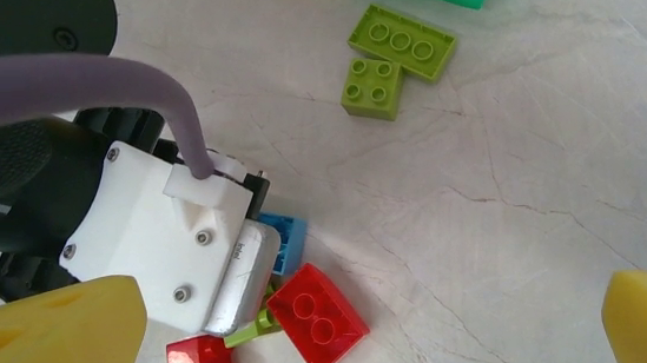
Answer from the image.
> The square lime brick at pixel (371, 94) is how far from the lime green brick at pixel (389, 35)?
Roughly 0.049 m.
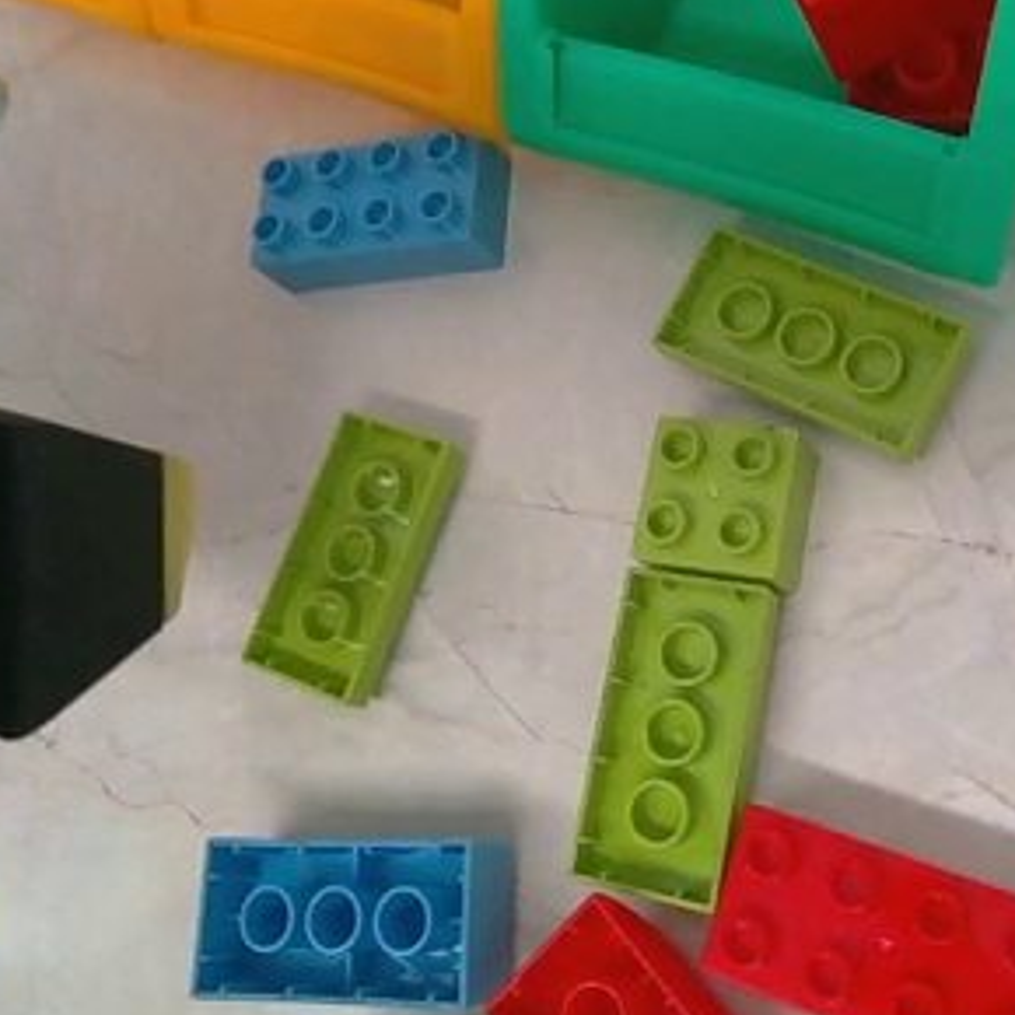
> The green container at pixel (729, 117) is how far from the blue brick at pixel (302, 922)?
Roughly 0.190 m.
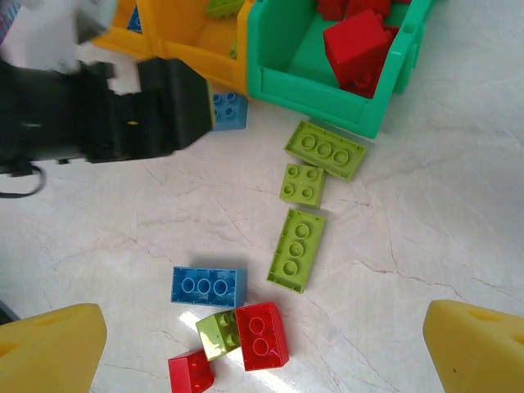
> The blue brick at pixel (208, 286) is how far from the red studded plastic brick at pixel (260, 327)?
Roughly 0.062 m.
